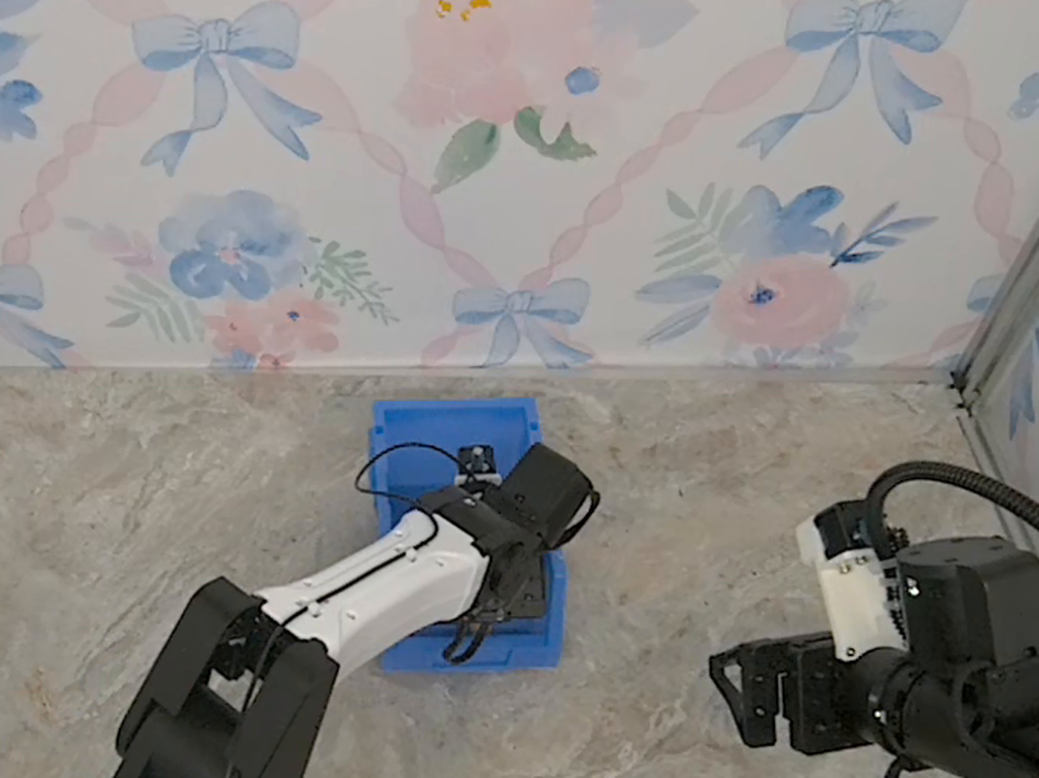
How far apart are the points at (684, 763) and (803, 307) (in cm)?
52.9
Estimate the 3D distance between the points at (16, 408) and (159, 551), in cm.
25.2
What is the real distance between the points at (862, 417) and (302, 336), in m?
0.59
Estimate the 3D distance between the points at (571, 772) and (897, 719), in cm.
36.1
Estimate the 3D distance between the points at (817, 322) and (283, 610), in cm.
81.9
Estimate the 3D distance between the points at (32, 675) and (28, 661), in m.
0.02
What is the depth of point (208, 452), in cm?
116.1
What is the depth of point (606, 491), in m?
1.13
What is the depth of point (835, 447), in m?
1.17
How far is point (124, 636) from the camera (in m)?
1.03
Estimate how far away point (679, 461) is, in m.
1.16
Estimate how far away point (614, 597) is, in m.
1.05
